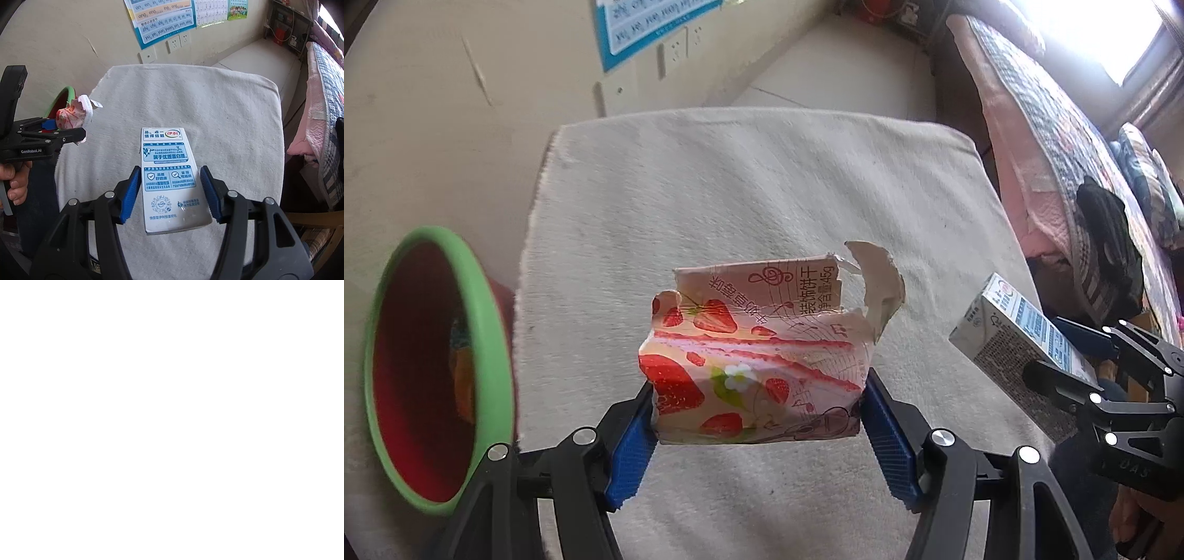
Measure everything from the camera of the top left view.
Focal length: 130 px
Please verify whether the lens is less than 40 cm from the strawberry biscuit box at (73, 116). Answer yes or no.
yes
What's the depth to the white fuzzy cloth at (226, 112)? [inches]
roughly 10.1 in
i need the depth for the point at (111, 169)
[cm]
roughly 24.1 cm
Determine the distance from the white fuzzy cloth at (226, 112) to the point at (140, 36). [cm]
roughly 52.2 cm
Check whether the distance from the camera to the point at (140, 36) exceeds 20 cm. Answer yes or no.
yes
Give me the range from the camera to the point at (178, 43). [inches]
roughly 25.0 in
